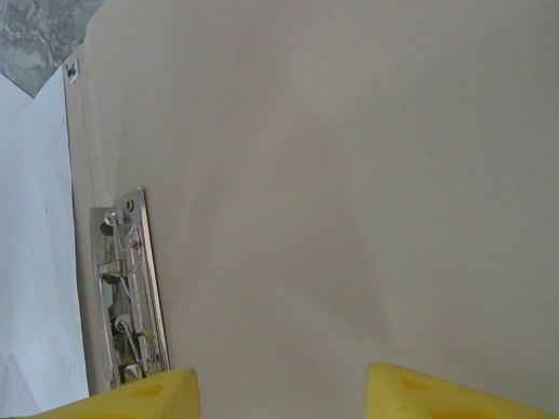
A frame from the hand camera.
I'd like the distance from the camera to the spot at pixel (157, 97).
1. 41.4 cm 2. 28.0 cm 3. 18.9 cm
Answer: 3. 18.9 cm
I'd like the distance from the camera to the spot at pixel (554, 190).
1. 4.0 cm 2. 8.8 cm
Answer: 2. 8.8 cm
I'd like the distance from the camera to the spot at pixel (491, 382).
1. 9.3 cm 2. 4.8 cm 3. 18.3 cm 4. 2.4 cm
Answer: 1. 9.3 cm
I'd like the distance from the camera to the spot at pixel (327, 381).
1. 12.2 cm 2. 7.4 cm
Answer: 1. 12.2 cm
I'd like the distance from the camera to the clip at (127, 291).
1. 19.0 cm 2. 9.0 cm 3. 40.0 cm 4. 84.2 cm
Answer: 1. 19.0 cm
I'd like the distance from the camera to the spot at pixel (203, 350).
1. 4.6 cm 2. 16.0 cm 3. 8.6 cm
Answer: 2. 16.0 cm
